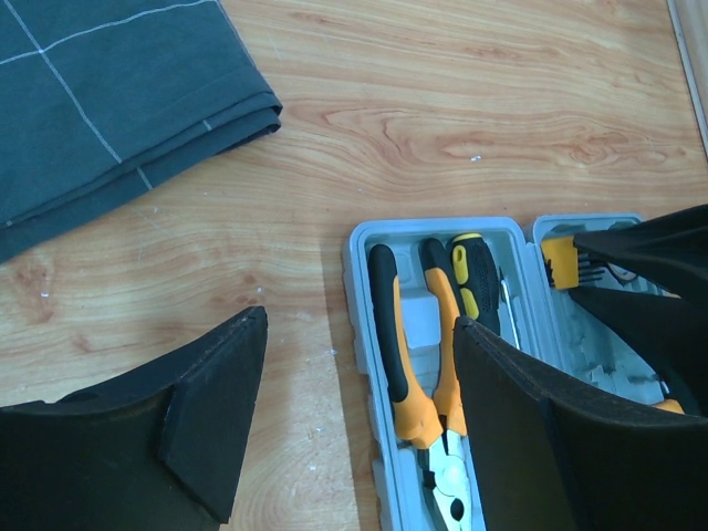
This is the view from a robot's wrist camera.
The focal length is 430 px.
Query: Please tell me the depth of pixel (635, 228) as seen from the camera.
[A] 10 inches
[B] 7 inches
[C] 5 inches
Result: A
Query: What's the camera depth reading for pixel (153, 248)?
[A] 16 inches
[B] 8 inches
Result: B
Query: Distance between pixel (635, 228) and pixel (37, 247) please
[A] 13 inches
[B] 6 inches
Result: A
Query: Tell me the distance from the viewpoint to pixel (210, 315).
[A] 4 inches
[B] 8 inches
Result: B
